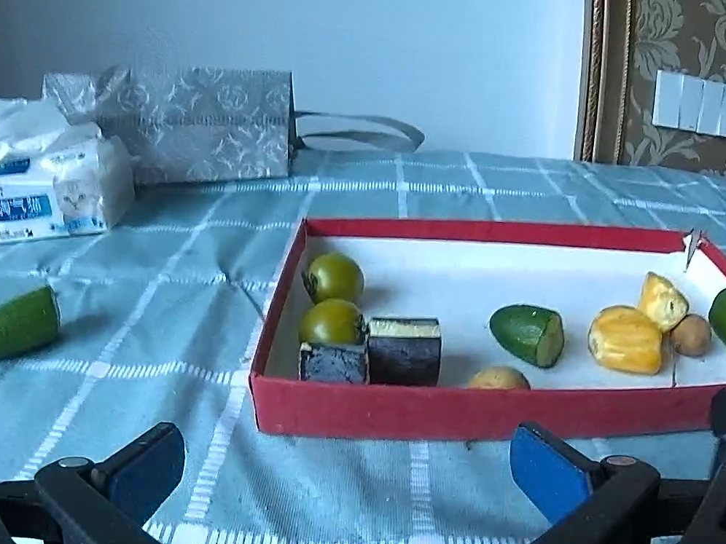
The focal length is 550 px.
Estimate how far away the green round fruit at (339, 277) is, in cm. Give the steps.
Actual span: about 3.7 cm
Opposite edges: (302, 277), (363, 277)
Apparent span = 363 - 302 = 61 px
Distance = focal length * actual span / apparent span = 550 * 3.7 / 61 = 33.4 cm
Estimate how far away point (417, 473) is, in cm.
22.7
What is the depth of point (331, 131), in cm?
66.0
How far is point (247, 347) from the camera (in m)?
0.311
